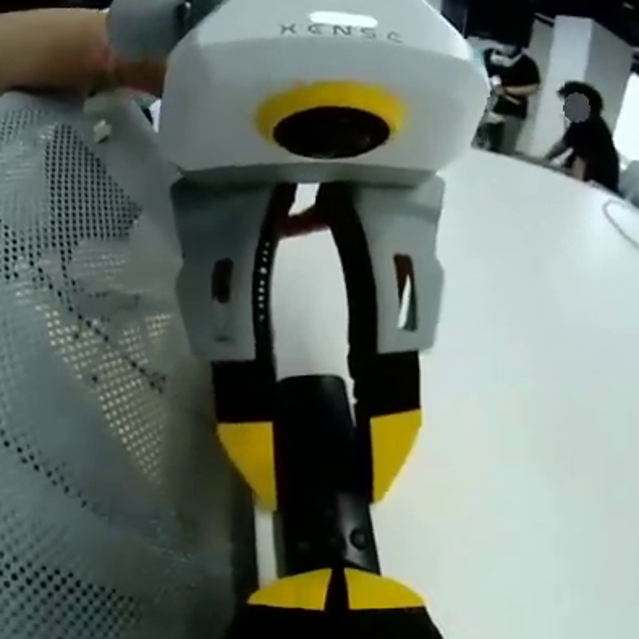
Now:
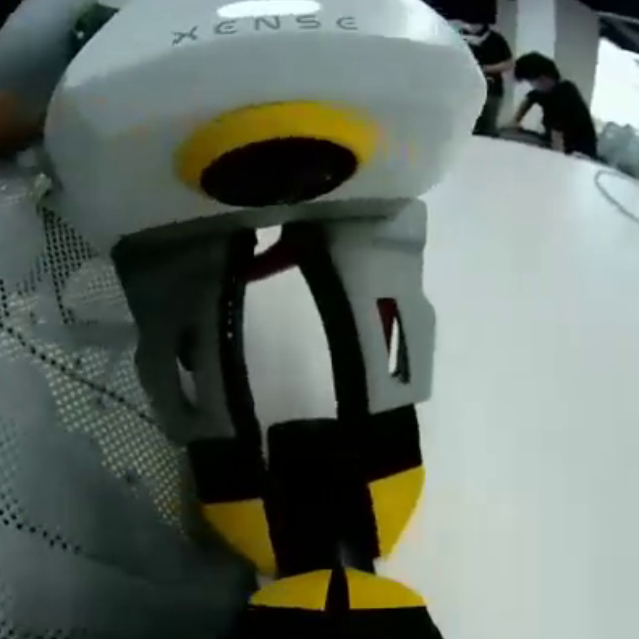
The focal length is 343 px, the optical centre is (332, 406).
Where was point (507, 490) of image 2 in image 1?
[500, 463]
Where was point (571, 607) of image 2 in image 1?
[557, 582]
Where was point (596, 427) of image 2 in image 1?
[585, 421]
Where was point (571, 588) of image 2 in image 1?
[558, 563]
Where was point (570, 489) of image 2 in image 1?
[558, 471]
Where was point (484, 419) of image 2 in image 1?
[482, 398]
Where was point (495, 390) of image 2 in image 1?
[494, 375]
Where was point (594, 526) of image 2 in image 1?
[580, 508]
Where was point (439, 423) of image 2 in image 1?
[441, 395]
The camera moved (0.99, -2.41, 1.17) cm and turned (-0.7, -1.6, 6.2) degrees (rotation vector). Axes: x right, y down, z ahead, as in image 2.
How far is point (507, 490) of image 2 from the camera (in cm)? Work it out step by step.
Match in image 1: (500, 463)
Lens distortion: too large to triangulate
Estimated depth ≈ 15.3 cm
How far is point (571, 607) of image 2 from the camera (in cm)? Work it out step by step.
Match in image 1: (557, 582)
Lens distortion: too large to triangulate
Estimated depth ≈ 11.7 cm
